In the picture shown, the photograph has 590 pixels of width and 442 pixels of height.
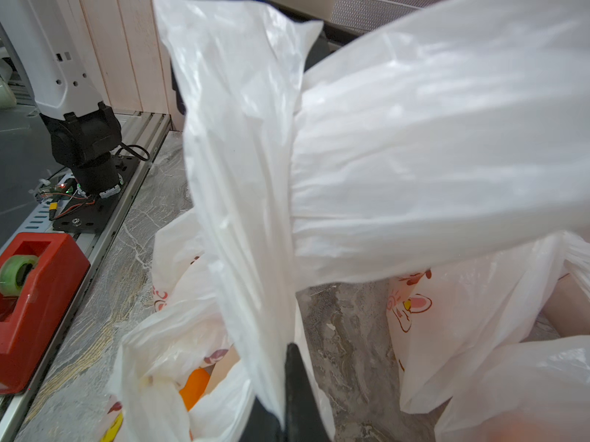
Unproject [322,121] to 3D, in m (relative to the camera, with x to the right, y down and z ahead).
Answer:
(0.007, -0.024, 0.063)

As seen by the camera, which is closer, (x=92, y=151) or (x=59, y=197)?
(x=92, y=151)

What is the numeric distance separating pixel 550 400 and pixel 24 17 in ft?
2.036

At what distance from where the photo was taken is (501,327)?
23.1 centimetres

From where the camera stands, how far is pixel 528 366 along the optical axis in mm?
222

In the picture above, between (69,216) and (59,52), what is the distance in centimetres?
22.8

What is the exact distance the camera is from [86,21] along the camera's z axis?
547 mm

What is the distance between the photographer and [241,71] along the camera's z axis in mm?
63

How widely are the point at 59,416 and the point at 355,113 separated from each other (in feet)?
1.227

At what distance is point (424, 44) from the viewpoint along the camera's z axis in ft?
0.180

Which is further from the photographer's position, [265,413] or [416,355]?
[416,355]

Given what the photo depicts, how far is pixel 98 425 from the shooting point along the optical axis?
0.238 metres

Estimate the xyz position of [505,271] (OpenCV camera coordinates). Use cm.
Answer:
(19.2, 4.3, 23.4)

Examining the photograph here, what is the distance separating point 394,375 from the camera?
321 millimetres

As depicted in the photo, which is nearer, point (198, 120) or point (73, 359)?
point (198, 120)

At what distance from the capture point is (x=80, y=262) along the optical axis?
0.329 m

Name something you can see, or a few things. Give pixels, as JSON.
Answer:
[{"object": "orange", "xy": [194, 383]}]

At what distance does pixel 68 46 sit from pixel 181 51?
1.245 ft
